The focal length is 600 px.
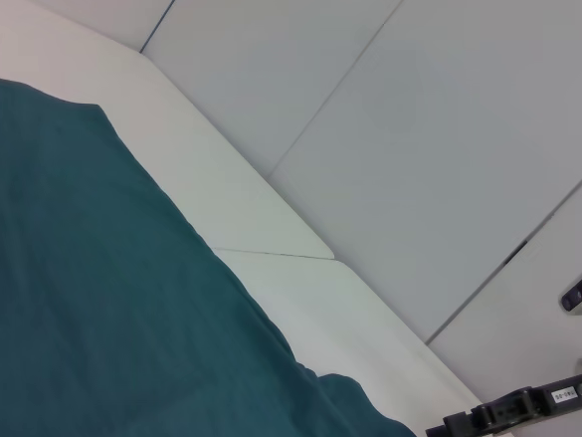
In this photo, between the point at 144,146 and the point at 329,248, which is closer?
the point at 144,146

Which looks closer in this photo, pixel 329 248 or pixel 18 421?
pixel 18 421

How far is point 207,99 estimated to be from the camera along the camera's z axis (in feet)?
3.656

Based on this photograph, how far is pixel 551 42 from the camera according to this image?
0.839 meters

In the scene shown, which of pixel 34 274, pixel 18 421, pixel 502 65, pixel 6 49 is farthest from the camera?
pixel 502 65

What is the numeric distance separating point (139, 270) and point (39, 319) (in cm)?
13.4

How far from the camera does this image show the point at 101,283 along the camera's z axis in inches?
18.37

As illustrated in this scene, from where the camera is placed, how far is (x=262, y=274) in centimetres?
69.3

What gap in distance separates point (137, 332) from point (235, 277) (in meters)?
0.183

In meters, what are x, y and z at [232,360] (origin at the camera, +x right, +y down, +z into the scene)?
(-0.048, 0.117, 0.497)

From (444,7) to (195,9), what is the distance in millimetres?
471

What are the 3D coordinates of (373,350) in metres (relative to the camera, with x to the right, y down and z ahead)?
(0.098, 0.158, 0.725)

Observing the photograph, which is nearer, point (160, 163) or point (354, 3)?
point (160, 163)

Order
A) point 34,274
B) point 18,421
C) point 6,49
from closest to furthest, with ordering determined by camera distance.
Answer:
point 18,421 < point 34,274 < point 6,49

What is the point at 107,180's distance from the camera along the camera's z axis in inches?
24.37

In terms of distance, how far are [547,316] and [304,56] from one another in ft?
1.813

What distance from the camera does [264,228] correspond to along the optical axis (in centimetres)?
82.8

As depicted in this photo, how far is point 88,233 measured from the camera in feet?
1.681

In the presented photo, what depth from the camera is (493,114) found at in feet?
2.848

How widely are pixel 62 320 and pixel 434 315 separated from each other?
1.985ft

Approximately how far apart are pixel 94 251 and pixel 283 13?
687 mm

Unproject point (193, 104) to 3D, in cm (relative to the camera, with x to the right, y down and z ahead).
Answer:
(-18.1, -21.3, 112.6)

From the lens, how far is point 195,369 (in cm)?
45.5
